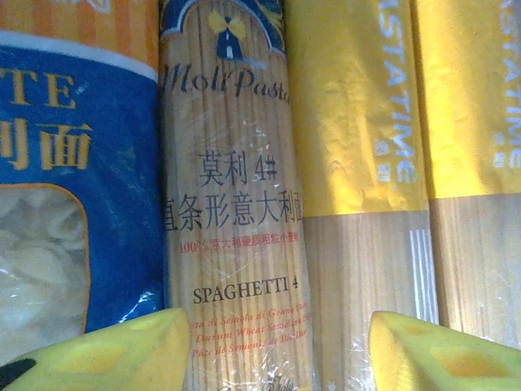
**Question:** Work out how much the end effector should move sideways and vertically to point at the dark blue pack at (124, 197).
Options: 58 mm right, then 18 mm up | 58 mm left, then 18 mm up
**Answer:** 58 mm left, then 18 mm up

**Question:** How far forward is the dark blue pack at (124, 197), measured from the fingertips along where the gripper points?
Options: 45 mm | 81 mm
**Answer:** 45 mm

